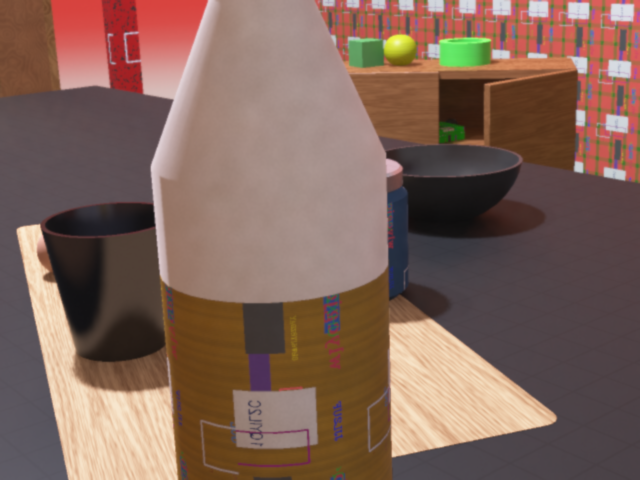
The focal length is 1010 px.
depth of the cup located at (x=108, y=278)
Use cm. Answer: approximately 61.9 cm
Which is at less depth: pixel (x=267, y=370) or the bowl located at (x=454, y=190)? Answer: pixel (x=267, y=370)
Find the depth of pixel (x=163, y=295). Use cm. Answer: approximately 32.8 cm
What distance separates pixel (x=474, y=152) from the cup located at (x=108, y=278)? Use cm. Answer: approximately 48.8 cm
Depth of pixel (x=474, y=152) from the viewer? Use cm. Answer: approximately 100.1 cm
